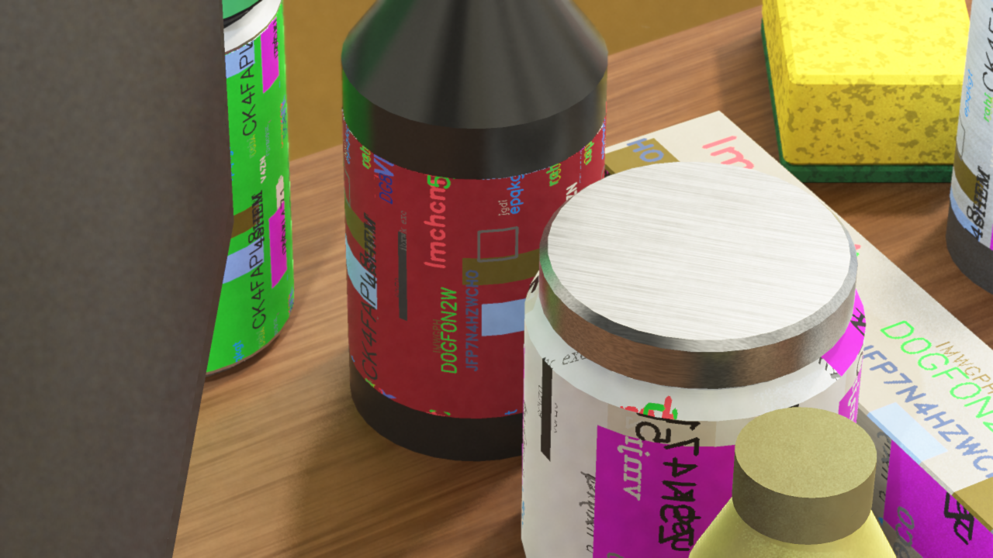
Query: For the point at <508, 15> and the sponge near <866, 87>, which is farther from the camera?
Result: The sponge near <866, 87>.
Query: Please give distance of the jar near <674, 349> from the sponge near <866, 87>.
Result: 223 mm.
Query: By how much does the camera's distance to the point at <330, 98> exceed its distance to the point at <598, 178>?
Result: 1865 mm.
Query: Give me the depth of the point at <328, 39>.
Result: 2754 mm.
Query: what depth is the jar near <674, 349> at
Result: 726 mm.
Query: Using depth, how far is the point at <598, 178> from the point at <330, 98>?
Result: 1877 mm.
